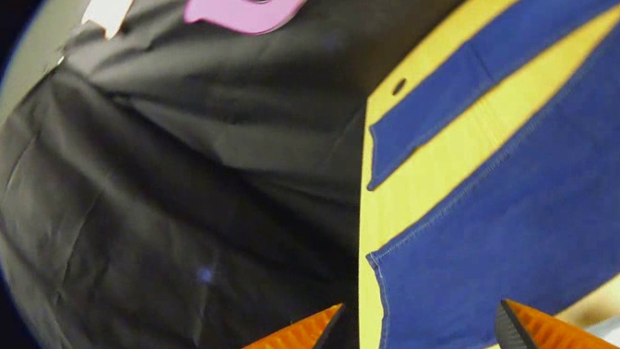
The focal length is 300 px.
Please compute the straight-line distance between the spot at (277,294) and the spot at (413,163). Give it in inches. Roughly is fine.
About 20 inches
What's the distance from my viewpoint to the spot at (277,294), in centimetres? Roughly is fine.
About 69 centimetres
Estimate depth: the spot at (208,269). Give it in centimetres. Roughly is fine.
About 66 centimetres
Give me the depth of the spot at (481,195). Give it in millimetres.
About 270 millimetres
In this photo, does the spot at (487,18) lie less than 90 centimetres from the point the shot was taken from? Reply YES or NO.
YES
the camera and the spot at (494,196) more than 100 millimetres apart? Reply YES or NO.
YES
